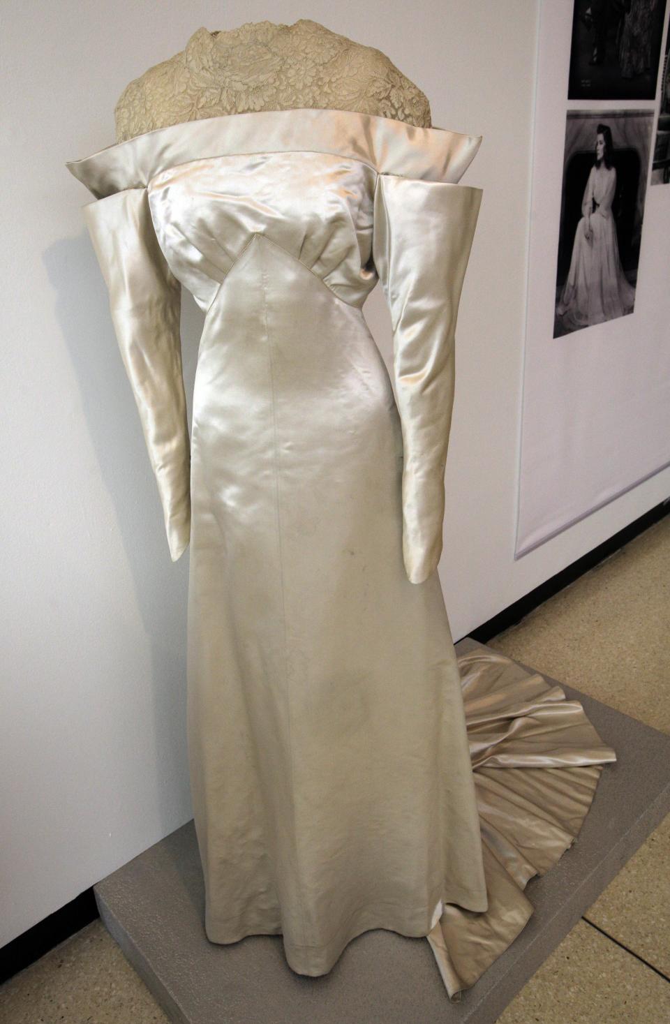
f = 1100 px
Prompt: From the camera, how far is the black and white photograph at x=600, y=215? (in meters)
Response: Roughly 2.69 m

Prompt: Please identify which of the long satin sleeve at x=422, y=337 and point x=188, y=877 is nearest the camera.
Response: The long satin sleeve at x=422, y=337

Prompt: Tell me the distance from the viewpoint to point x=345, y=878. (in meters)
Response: Roughly 1.79 m

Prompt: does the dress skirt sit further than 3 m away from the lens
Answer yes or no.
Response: No

